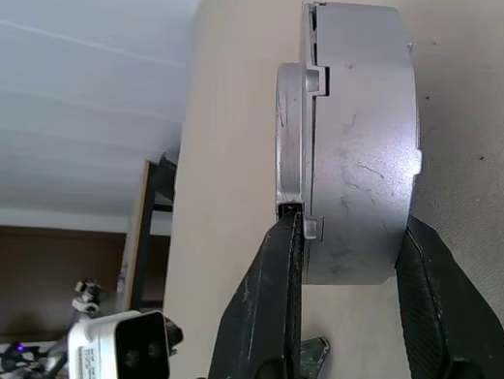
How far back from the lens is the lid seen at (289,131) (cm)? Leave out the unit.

9.2

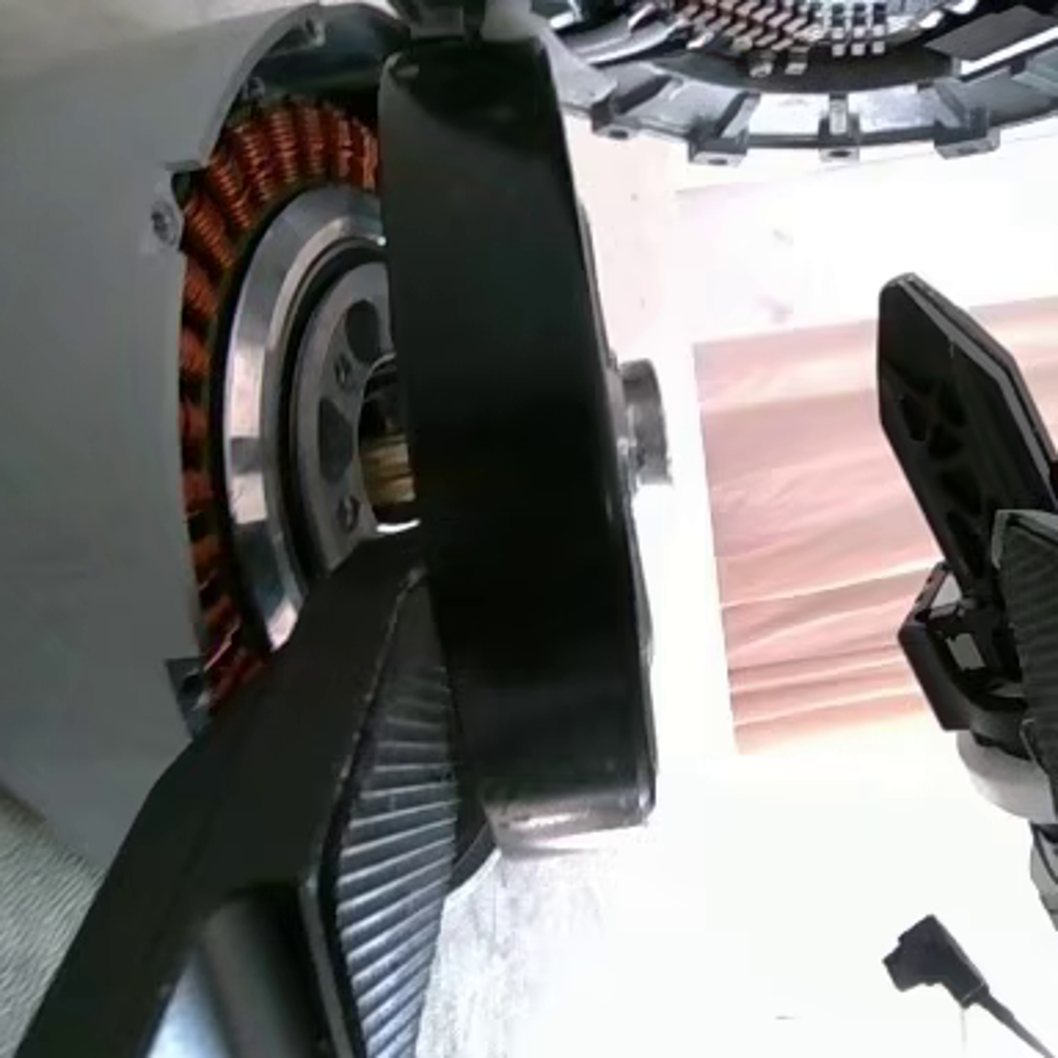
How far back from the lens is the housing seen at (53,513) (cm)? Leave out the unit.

7.9

